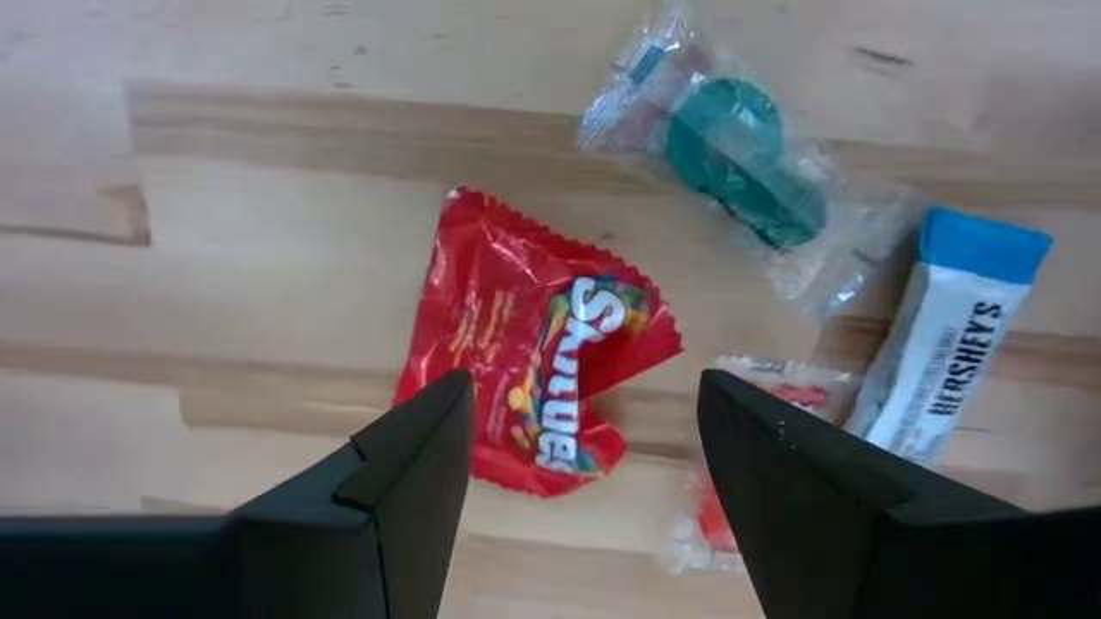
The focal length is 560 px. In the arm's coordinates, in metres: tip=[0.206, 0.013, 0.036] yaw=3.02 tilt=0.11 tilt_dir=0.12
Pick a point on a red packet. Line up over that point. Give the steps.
Red packet: pixel (544, 317)
Where the gripper would land: (604, 345)
Error right in the image ~ -0.015 m
Error up in the image ~ 0.003 m
Image right, in the arm's axes = (cos(yaw), sin(yaw)) = (cos(3.02), sin(3.02)) = (-0.993, 0.121)
Image up, in the arm's axes = (-sin(yaw), cos(yaw)) = (-0.121, -0.993)
Move = error right * image right + error up * image up = -0.015 * (-0.993, 0.121) + 0.003 * (-0.121, -0.993) = (0.015, -0.005) m
New position = tip + move = (0.206, 0.013) + (0.015, -0.005) = (0.221, 0.008) m
Distance to move = sqrt(0.015**2 + (-0.005)**2) = 0.016 m
Lined up before the move (within 0.02 m)? 0.016 < 0.02, so yes
